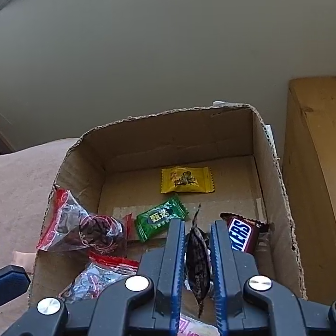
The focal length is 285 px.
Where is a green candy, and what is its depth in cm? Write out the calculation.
Location: (158, 221)
Endpoints: (136, 230), (183, 205)
Span in pixels = √((183 - 136)² + (230 - 205)²) = 53 px
Actual span ≈ 4.7 cm
Distance from the camera = focal length · actual span / span in pixels = 285 · 4.7 / 53 = 25.3 cm
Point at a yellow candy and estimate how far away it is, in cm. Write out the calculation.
Location: (186, 180)
Endpoints: (160, 179), (212, 179)
Span in pixels = 212 - 160 = 52 px
Actual span ≈ 4.8 cm
Distance from the camera = focal length · actual span / span in pixels = 285 · 4.8 / 52 = 26.3 cm
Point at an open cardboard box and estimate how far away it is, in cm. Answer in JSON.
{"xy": [266, 152], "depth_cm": 20.9}
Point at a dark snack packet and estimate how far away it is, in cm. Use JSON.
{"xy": [197, 262], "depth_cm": 11.5}
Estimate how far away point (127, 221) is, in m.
0.24
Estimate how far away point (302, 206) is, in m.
0.69
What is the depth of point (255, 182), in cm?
24.9
